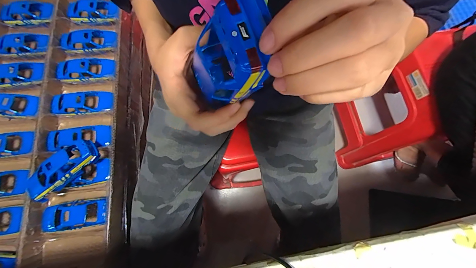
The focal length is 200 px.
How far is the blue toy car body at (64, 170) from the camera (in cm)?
37.9
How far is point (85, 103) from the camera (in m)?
0.425
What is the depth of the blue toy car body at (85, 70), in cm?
46.2
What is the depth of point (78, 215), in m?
0.368
